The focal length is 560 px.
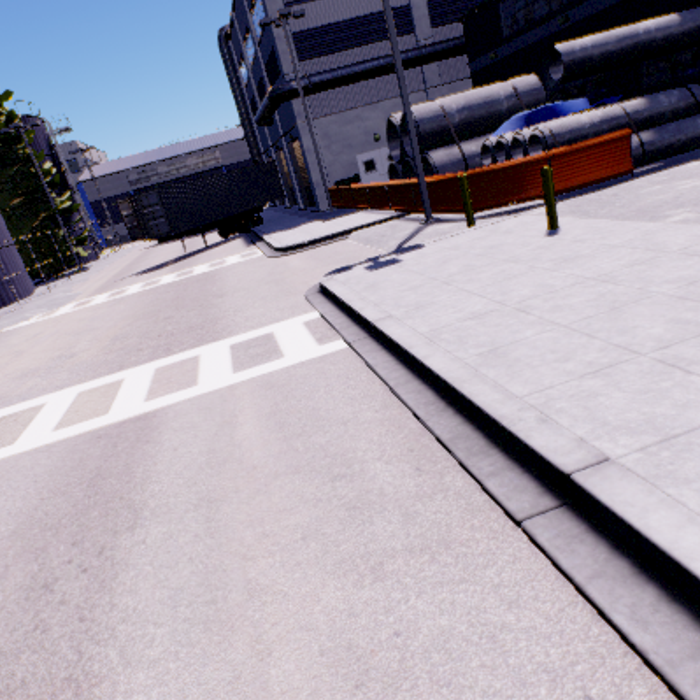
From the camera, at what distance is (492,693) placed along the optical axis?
270 cm

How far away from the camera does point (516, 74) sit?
27557 millimetres

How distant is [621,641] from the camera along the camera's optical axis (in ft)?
9.19

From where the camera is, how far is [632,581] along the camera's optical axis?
3047mm

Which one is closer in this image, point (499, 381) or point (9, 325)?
point (499, 381)

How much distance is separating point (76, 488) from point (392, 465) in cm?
369

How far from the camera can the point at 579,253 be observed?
9.12 metres

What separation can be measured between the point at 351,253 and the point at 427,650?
1466 cm

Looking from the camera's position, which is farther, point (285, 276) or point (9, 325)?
point (9, 325)

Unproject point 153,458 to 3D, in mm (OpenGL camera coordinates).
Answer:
(-2279, -1270, -6424)

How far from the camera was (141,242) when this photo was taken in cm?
6382

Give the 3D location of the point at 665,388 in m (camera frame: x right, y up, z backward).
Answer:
(2.52, -0.32, -4.50)

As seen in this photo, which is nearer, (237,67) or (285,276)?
(285,276)

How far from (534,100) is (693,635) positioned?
24.0 meters

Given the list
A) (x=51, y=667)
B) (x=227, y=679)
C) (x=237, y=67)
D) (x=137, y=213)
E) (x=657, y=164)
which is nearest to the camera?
(x=227, y=679)

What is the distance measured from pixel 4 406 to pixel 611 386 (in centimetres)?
1046

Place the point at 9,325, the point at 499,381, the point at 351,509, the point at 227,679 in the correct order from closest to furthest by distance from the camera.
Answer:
the point at 227,679 < the point at 351,509 < the point at 499,381 < the point at 9,325

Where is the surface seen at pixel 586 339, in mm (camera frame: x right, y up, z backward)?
(2437, 97, -5824)

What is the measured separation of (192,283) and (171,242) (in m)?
30.2

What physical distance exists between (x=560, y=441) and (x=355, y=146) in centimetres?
3247

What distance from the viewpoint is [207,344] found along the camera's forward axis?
1090cm

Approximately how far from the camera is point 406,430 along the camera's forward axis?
18.1ft

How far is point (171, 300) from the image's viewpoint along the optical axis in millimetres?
17410
